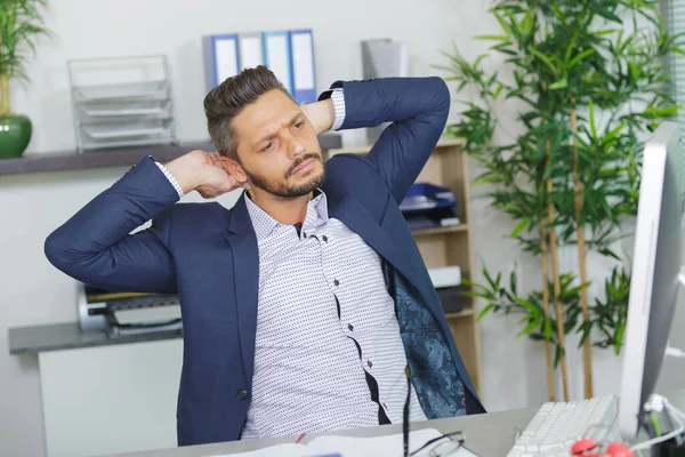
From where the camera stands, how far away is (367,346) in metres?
2.16

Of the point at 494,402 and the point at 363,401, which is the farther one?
the point at 494,402

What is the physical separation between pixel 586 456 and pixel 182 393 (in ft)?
3.59

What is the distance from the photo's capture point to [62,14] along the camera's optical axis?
358 centimetres

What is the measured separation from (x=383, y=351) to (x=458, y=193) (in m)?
1.62

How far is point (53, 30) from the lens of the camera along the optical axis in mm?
3578

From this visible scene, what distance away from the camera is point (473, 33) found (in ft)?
12.8

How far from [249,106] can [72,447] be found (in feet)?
5.30

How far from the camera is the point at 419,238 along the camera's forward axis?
3.89 metres

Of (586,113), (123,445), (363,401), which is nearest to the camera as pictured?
(363,401)

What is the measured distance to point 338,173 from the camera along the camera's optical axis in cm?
236

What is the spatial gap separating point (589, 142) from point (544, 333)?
76cm

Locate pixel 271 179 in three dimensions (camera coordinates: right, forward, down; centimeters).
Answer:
(-16, 223, -11)

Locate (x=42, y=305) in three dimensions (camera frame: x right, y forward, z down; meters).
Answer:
(-1.09, 3.66, 0.28)

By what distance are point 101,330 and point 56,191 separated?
1.84 ft

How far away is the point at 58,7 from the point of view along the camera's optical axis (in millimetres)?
3578

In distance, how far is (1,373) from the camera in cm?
366

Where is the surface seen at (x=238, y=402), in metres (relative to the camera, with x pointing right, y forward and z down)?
(-0.22, 2.12, 0.37)

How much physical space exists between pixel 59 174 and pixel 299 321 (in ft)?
5.89

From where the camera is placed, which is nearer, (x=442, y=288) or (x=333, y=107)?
(x=333, y=107)

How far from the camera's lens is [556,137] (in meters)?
3.55

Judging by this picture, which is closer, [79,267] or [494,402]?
[79,267]

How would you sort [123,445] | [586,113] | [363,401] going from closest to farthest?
1. [363,401]
2. [123,445]
3. [586,113]
